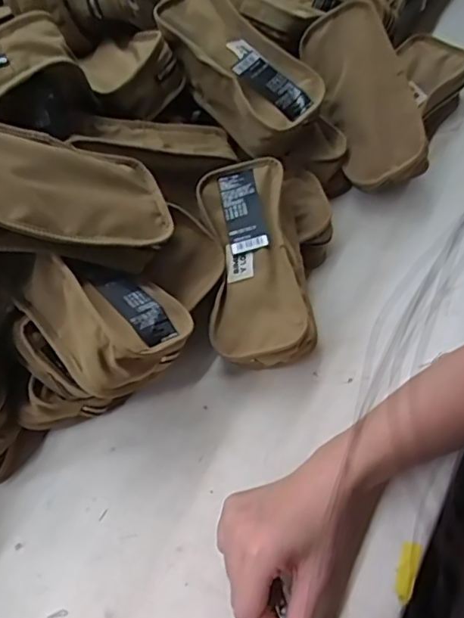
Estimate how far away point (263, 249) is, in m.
0.49
